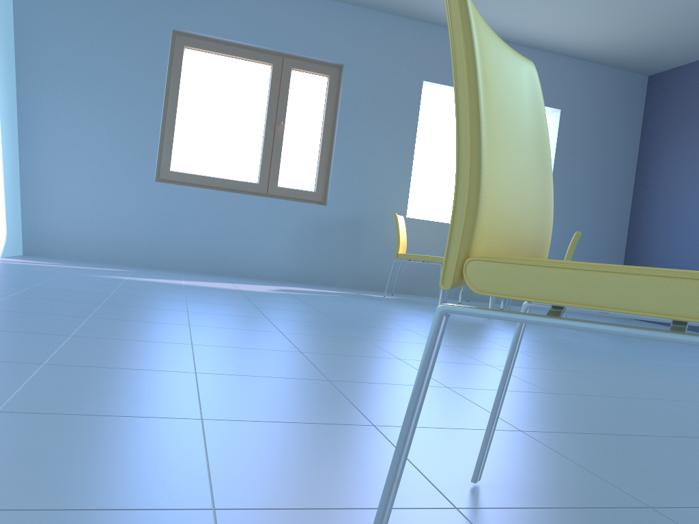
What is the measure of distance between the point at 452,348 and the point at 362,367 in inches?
29.9

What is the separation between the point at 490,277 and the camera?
637 mm

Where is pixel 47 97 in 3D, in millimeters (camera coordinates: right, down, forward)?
(-2357, -1286, 4724)

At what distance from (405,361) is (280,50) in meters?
3.88

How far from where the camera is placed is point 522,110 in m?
0.87

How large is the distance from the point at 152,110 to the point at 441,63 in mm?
2626

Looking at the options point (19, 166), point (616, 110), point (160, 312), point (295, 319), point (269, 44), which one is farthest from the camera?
point (616, 110)

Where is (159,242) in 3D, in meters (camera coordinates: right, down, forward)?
(-1.57, -0.16, 5.01)

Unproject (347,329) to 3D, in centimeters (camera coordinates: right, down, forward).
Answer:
(-1, 30, 272)

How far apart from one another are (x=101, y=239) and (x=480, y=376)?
12.6ft

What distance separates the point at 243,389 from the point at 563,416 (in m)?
0.82

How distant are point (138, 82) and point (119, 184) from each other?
84 centimetres

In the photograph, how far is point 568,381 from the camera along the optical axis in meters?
2.07

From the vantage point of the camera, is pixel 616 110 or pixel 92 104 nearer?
pixel 92 104

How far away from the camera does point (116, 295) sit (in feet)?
9.63

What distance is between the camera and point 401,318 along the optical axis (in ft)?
11.4

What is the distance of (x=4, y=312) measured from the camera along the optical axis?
6.80ft

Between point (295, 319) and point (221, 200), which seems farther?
point (221, 200)

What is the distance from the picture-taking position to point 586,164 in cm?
610

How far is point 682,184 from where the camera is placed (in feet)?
18.6

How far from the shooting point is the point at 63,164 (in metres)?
4.78

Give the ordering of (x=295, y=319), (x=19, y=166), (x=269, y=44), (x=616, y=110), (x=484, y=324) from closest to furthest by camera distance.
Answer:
(x=295, y=319) → (x=484, y=324) → (x=19, y=166) → (x=269, y=44) → (x=616, y=110)

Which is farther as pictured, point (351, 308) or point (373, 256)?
point (373, 256)
